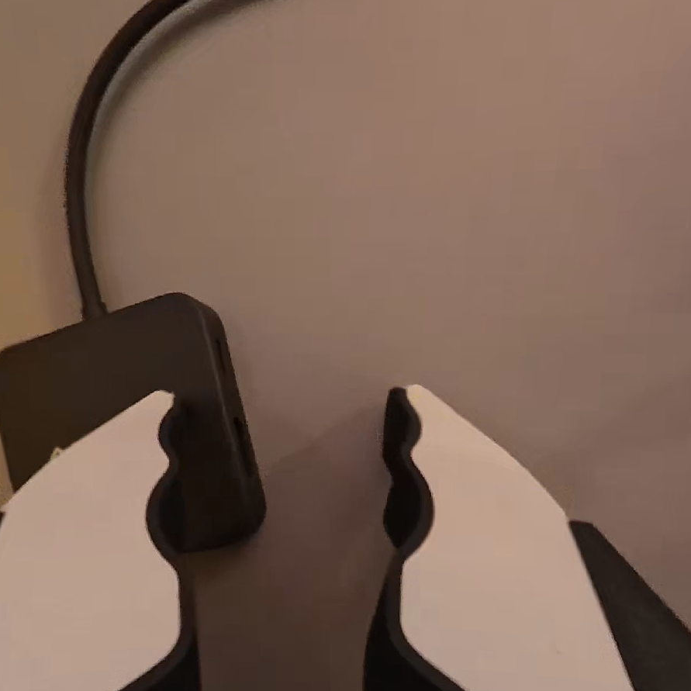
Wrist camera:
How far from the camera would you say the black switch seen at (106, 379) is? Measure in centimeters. 14.4 centimetres.
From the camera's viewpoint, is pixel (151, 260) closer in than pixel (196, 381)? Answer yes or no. No.
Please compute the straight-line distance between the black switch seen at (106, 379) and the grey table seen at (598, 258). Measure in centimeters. 11.4 centimetres.
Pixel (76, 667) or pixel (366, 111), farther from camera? Pixel (366, 111).
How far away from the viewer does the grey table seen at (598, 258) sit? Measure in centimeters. 14.6 centimetres.
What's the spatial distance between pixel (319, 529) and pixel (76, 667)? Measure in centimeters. 8.8 centimetres.
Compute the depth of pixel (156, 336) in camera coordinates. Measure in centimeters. 14.4 centimetres.
